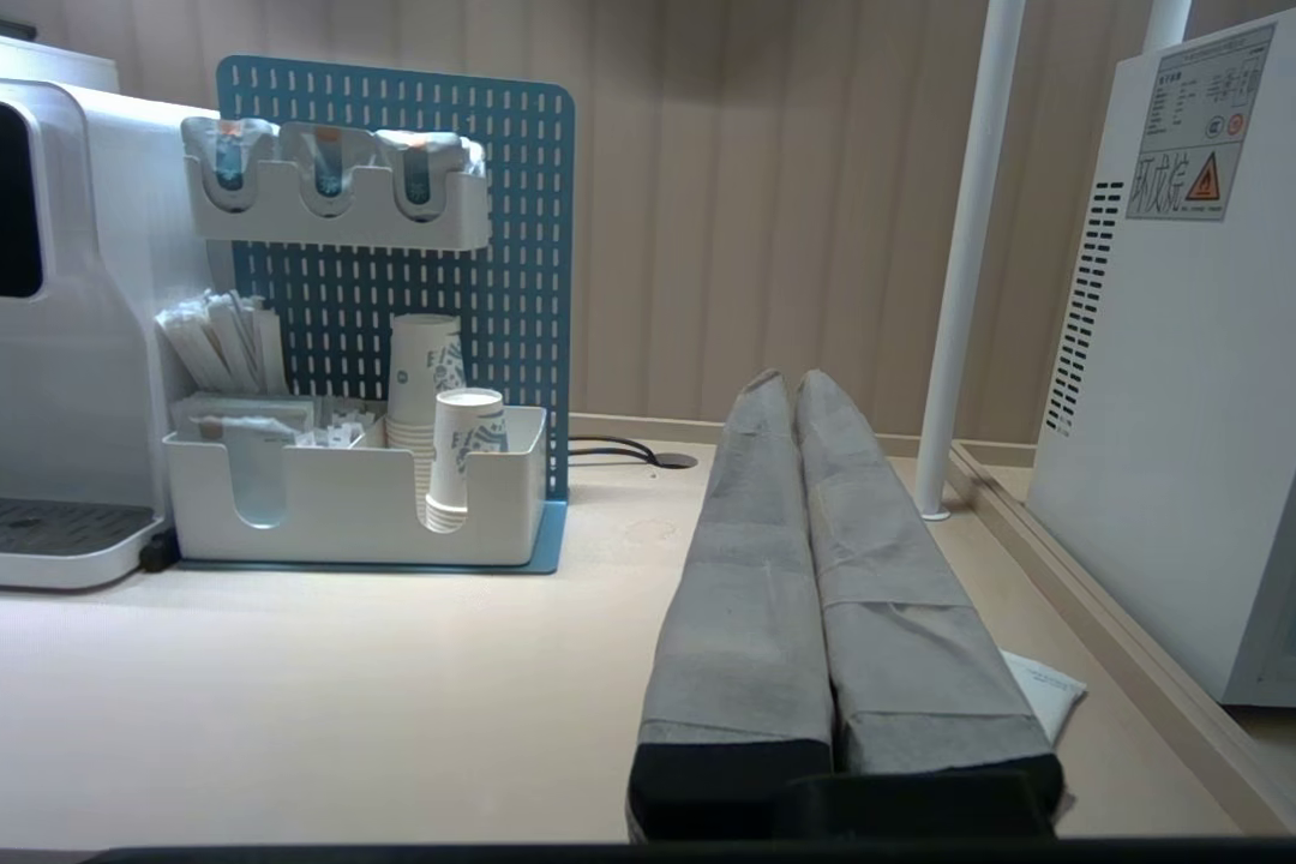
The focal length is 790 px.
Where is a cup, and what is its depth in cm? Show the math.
Location: (469, 406)
Opposite edges: (435, 446), (504, 450)
Span in pixels = sqrt((504 - 435)^2 + (450 - 446)^2) = 69 px
Actual span ≈ 5.3 cm
Depth = focal length * actual span / span in pixels = 790 * 5.3 / 69 = 60.7 cm
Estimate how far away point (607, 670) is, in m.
0.53
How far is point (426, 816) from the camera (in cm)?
40.0
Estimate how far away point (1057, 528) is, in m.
0.76
